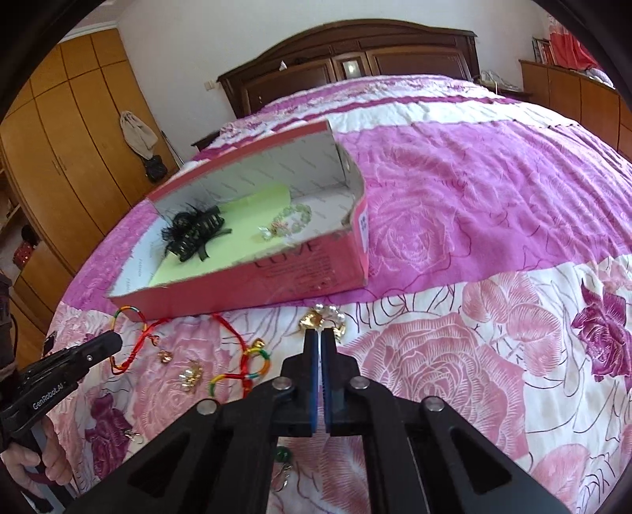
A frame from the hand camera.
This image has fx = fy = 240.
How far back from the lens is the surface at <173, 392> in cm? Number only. 14.8
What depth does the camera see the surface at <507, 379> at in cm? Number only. 8.9
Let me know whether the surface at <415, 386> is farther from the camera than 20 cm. no
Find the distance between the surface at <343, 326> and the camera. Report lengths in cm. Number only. 14.9
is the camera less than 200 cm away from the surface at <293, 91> yes
